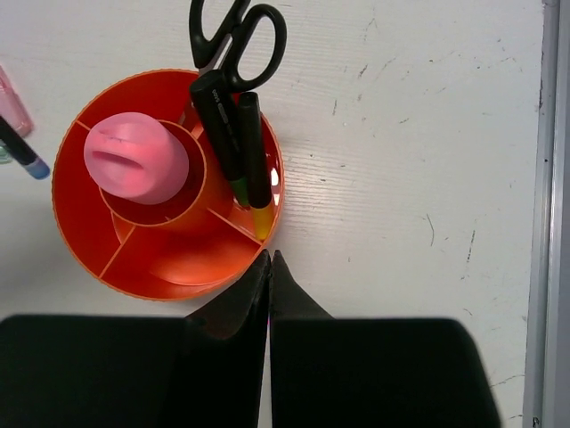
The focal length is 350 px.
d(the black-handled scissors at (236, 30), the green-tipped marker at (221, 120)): 5.1 centimeters.
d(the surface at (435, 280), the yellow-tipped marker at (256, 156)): 19.5 centimeters.
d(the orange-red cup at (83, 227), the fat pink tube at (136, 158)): 11.1 centimeters.
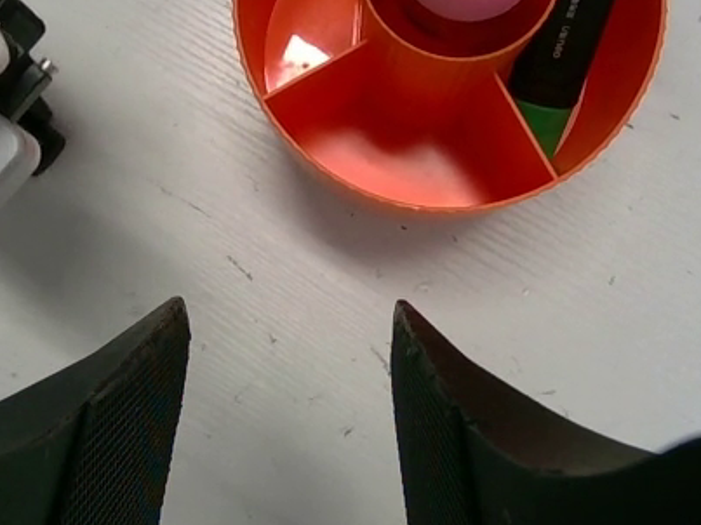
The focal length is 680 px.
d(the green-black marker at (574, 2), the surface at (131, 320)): 23.4 centimeters.
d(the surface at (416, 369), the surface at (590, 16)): 17.9 centimeters.
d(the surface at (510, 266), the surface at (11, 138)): 22.9 centimeters.
